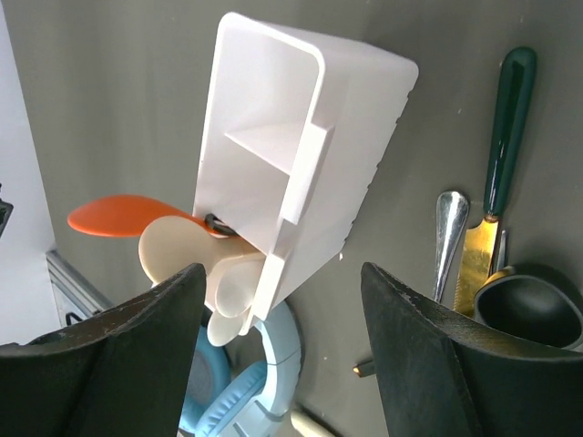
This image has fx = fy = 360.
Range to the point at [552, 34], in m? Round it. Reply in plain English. The point at [552, 34] lies at roughly 0.16 m from the camera.
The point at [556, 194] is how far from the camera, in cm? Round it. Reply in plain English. The point at [556, 194] lies at roughly 18 cm from the camera.
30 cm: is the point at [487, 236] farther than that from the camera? no
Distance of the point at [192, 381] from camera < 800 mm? yes
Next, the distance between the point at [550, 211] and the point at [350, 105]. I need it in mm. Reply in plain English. A straight line from the point at [550, 211] to the point at [350, 105] would be 122 mm long.
